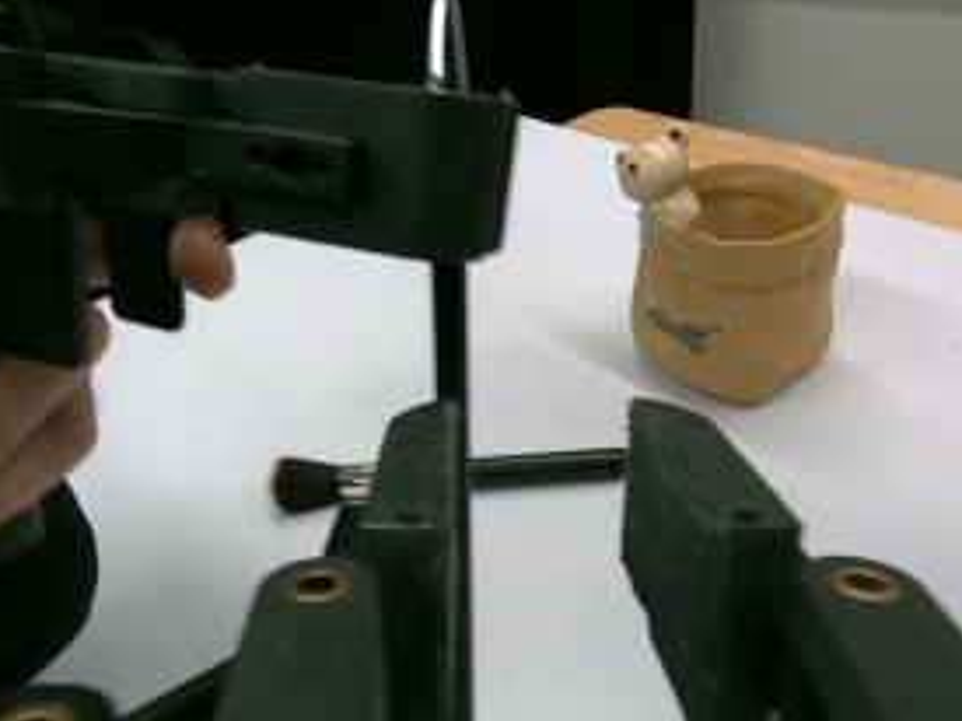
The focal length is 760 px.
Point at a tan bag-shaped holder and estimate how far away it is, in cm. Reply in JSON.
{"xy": [732, 285], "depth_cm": 28.5}
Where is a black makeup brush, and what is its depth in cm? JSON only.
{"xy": [316, 484], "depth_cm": 31.4}
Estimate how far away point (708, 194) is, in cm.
33.0
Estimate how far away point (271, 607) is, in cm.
6.6
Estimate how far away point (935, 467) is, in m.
0.28
